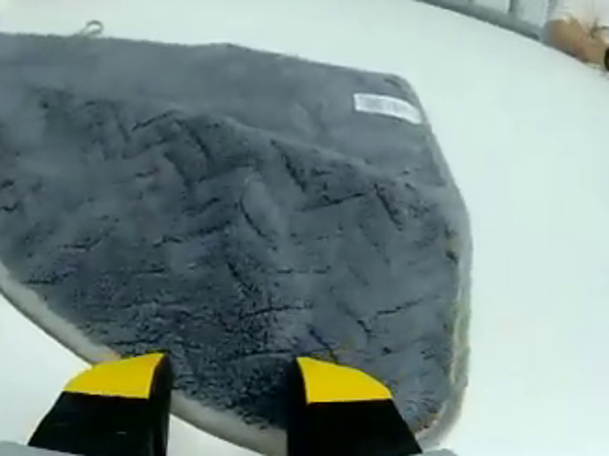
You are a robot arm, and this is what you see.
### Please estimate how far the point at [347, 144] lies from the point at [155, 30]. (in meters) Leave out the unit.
0.303

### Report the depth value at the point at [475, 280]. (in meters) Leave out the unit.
0.180

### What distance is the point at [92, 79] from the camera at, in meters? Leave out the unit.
0.255

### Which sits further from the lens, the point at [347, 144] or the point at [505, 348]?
point at [347, 144]

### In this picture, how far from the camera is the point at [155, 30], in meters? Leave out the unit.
0.389

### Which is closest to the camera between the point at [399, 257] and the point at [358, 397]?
point at [358, 397]

